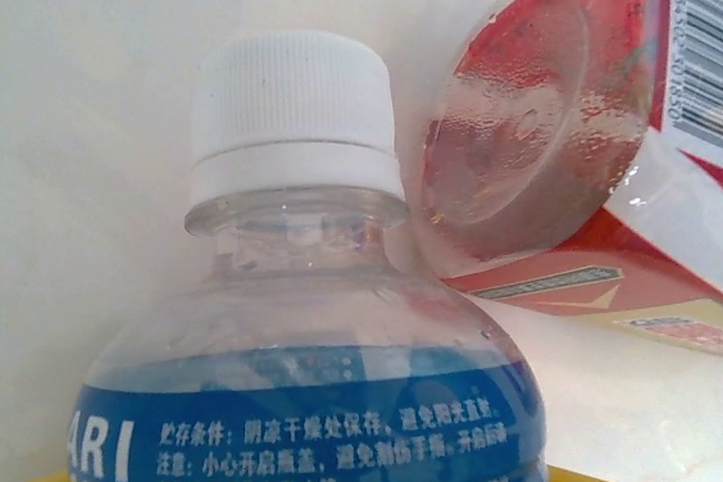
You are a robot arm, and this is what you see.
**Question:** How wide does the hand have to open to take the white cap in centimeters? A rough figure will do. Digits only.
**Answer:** 3

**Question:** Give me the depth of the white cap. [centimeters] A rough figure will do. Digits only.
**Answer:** 7

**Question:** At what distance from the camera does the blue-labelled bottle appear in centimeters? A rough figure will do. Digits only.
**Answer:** 5

